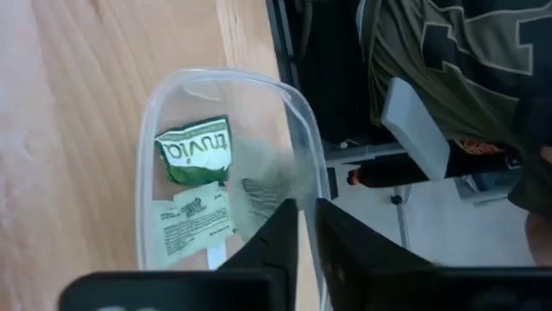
Input: Forward gap along the tool axis between gripper tips and the green sachet located at (194,145)? Report lengths in cm.
Output: 6.2 centimetres
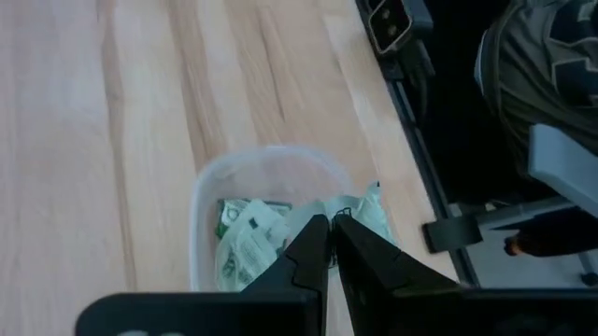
Input: Forward gap along the tool axis between gripper tips and the round bin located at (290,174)? Report lengths in cm.
Output: 11.7 centimetres
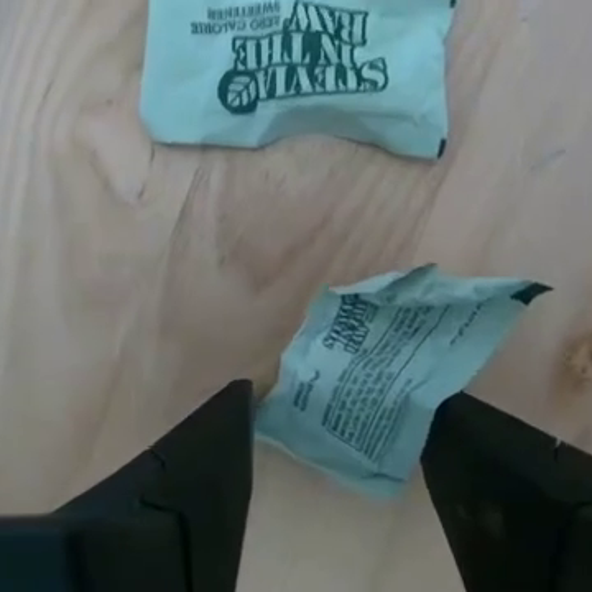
Input: Forward gap along the tool axis between gripper tips and the pale green Stevia sachet located at (270,71)? Report lengths in cm.
Output: 1.7 centimetres
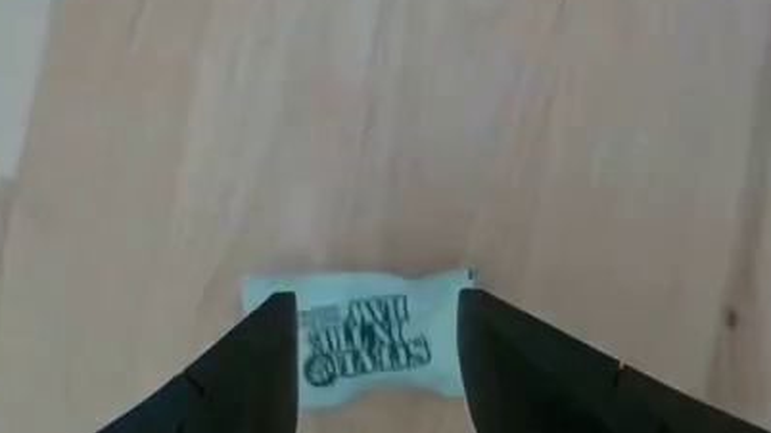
Input: Forward gap along the tool axis between gripper tips and the pale green sachet? Report lengths in cm.
Output: 4.3 centimetres
